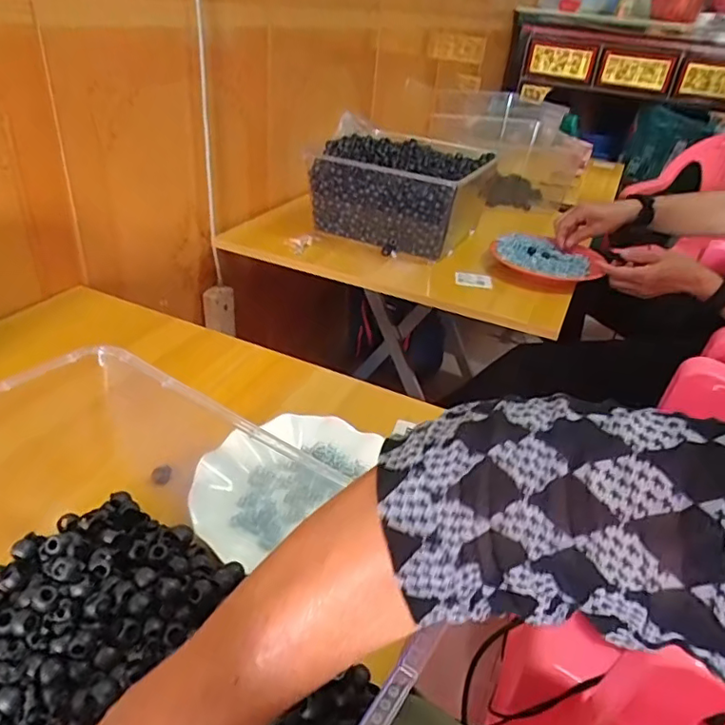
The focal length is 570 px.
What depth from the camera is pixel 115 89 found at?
751 millimetres

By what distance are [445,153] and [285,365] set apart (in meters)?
0.676

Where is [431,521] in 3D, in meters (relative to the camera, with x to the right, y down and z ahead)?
(0.027, 0.062, 0.220)

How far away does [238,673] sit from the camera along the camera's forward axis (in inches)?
8.78

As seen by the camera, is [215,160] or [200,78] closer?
[200,78]

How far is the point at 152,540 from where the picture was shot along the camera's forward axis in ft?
1.313

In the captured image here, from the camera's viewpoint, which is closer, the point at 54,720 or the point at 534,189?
the point at 54,720

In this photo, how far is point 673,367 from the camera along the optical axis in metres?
1.096

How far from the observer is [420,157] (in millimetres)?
1112

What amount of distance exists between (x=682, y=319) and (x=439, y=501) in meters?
0.957

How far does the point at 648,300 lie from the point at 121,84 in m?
0.875

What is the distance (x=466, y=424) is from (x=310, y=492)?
29.9 centimetres

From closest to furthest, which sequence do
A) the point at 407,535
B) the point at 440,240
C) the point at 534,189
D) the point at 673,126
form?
the point at 407,535
the point at 440,240
the point at 534,189
the point at 673,126

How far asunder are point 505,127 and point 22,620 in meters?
1.581

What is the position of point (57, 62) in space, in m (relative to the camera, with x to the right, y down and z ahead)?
(-0.356, -0.351, 0.662)

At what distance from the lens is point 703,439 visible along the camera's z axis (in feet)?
0.650

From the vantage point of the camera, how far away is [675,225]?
1.079 meters

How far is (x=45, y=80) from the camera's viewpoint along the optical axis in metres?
0.655

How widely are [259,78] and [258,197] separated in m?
0.205

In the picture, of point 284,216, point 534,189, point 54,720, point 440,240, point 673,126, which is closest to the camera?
point 54,720

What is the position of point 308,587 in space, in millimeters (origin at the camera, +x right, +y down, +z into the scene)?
(-21, 90, 226)

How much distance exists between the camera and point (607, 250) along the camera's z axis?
1.100m

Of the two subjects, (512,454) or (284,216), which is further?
(284,216)
